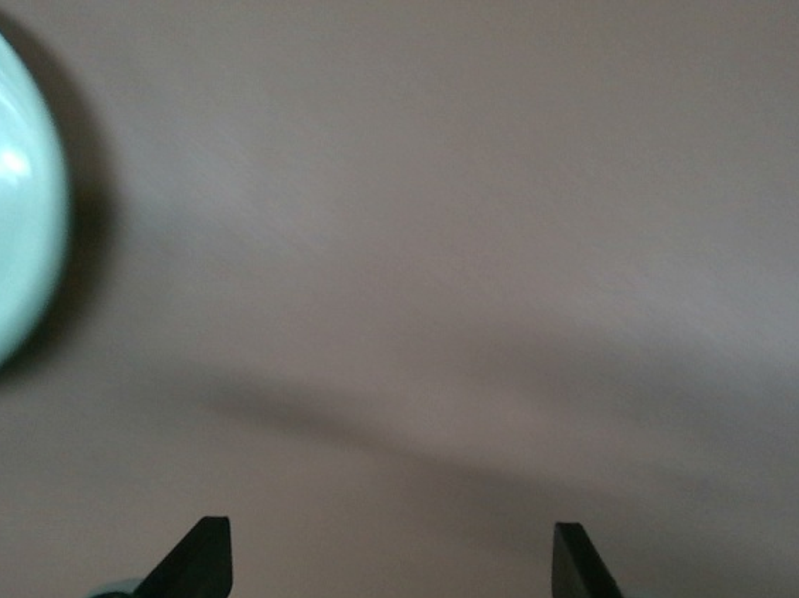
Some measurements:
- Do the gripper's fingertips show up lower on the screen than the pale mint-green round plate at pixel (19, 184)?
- yes
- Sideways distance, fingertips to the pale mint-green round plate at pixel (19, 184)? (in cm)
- left: 17.8 centimetres
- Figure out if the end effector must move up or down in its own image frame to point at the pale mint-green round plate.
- up
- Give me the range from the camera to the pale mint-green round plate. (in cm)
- 25.0 centimetres
